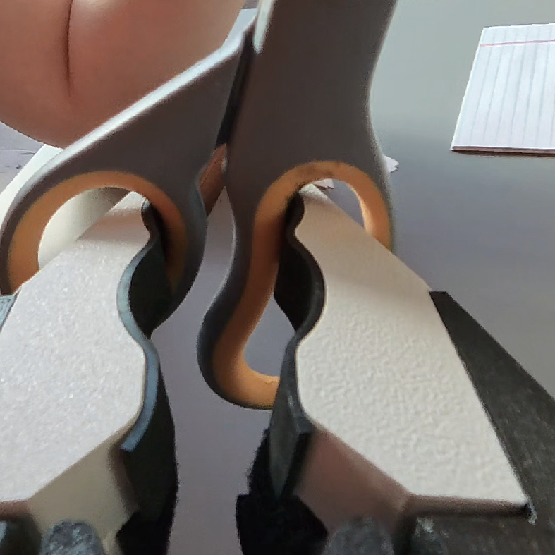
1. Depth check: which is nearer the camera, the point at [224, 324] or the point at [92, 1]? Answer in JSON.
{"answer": "point at [224, 324]"}
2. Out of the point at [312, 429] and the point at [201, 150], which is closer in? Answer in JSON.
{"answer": "point at [312, 429]"}
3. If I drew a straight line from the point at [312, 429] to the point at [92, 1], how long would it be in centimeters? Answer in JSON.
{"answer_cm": 31.4}
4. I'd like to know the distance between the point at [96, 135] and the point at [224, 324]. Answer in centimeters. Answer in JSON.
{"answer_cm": 4.8}
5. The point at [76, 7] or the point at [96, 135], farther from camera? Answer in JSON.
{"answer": "point at [76, 7]"}
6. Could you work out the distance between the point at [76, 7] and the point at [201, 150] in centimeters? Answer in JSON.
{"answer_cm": 26.9}
